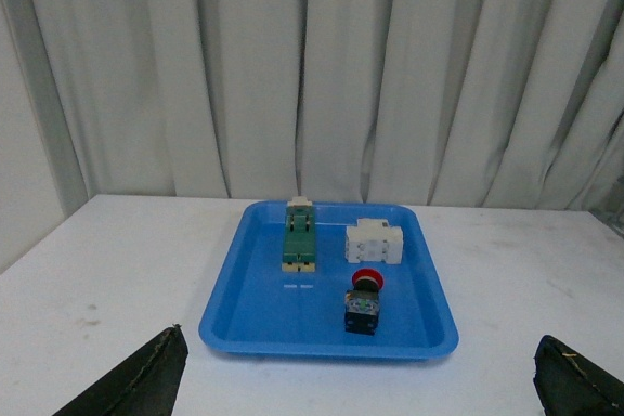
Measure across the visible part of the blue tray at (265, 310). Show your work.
True span ≈ 25.7 cm
Opposite edges: (218, 277), (439, 283)
Span in the image = √((439 - 218)² + (283 - 277)²) = 221 px
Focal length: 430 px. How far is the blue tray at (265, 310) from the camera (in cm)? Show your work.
Distance = focal length · true span / span in the image = 430 · 25.7 / 221 = 50.0 cm
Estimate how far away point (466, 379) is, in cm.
42.3
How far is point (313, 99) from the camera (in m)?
0.635
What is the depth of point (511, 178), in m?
0.706
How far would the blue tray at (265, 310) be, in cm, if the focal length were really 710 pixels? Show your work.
Distance = focal length · true span / span in the image = 710 · 25.7 / 221 = 82.6 cm
